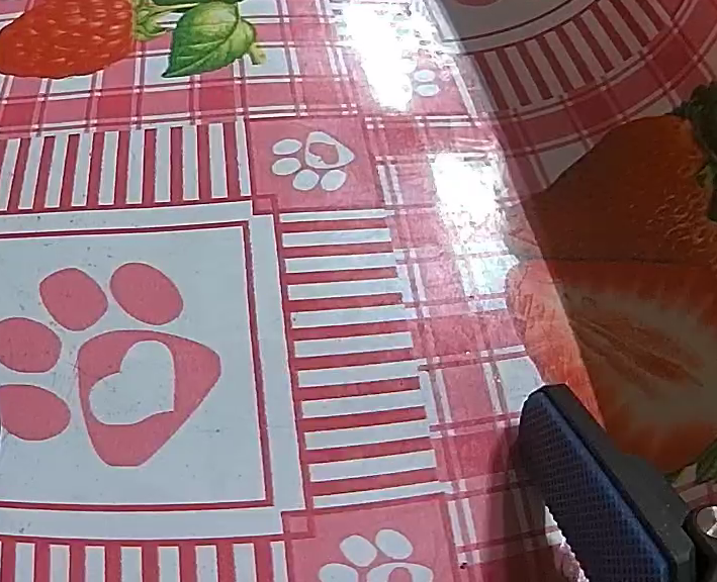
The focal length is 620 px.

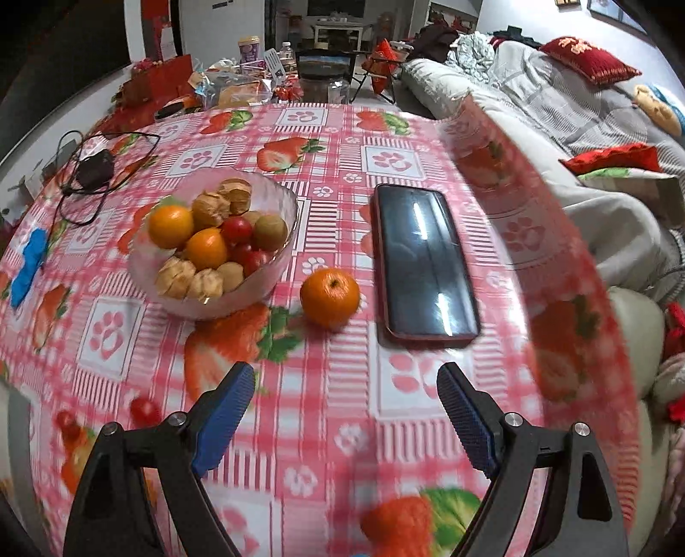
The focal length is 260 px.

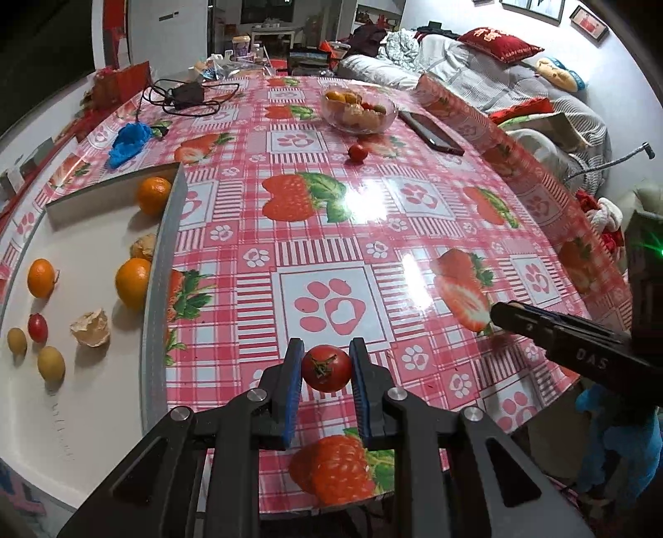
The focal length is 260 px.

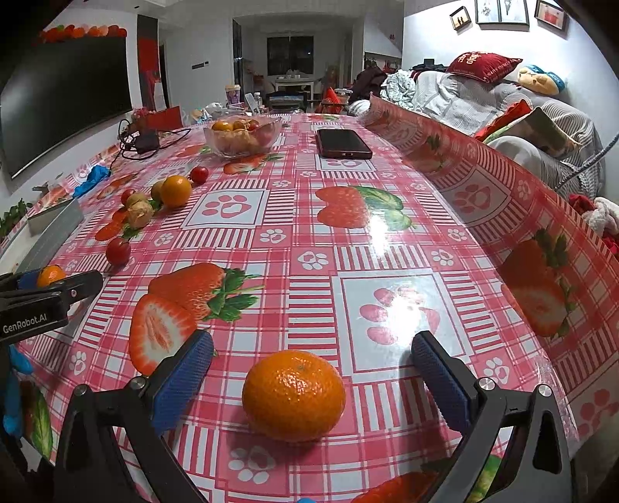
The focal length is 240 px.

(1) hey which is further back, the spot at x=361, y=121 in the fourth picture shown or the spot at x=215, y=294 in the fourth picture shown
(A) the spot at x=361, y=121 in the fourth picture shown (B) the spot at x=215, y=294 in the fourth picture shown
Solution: (A) the spot at x=361, y=121 in the fourth picture shown
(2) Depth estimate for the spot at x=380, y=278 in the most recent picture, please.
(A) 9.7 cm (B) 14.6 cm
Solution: (B) 14.6 cm
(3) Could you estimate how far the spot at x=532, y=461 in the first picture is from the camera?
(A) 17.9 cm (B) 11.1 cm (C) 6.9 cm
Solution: (B) 11.1 cm
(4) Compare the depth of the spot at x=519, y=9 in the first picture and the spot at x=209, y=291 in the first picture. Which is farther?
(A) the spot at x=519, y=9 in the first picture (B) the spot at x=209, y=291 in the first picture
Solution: (A) the spot at x=519, y=9 in the first picture
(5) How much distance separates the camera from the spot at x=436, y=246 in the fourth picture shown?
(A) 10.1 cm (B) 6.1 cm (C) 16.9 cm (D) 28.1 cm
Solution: (C) 16.9 cm
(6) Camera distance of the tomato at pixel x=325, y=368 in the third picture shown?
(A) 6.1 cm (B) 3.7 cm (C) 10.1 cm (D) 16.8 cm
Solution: (C) 10.1 cm
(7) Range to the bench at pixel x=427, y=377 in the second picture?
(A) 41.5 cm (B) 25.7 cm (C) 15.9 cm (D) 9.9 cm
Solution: (C) 15.9 cm
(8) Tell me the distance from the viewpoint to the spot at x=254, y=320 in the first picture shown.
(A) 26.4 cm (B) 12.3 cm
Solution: (B) 12.3 cm
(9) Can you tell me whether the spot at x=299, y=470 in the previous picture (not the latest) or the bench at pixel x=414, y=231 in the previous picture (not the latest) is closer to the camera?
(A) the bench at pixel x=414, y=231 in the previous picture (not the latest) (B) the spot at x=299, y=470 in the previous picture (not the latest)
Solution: (B) the spot at x=299, y=470 in the previous picture (not the latest)
